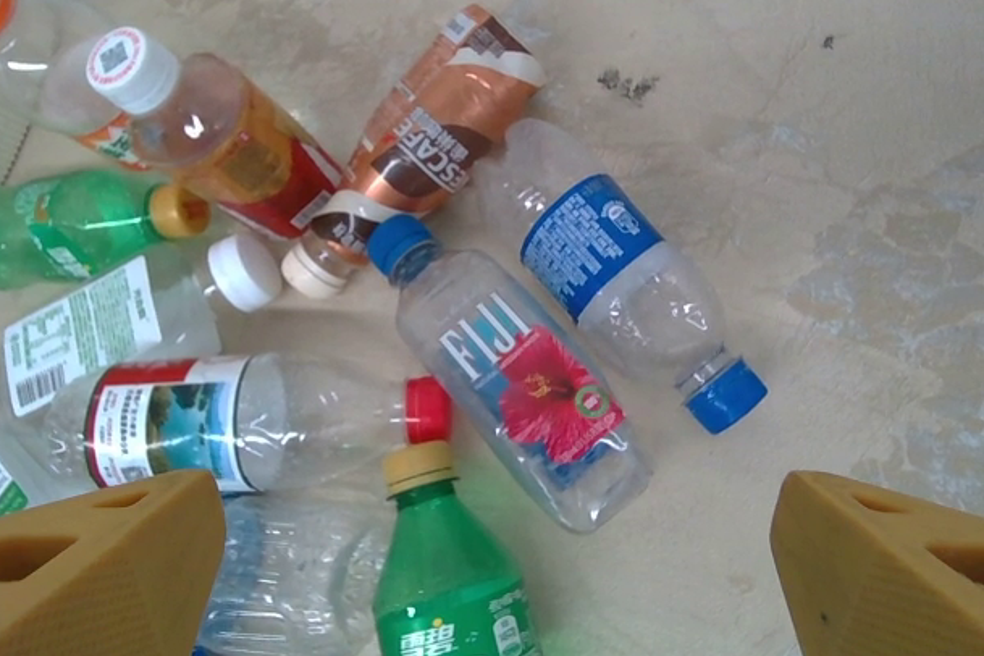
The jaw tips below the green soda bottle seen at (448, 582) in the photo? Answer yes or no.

no

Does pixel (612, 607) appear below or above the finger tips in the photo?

below

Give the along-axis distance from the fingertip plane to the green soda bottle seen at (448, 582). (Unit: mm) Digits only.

92

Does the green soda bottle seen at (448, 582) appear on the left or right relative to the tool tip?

left

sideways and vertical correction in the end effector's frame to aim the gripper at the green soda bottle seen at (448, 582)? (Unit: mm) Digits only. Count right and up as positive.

[-18, -141]

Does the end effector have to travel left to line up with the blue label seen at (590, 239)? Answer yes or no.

no

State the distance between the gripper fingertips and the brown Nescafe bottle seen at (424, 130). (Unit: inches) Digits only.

8.9

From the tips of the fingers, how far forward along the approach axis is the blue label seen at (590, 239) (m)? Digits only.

0.171

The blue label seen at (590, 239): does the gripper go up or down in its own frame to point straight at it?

down

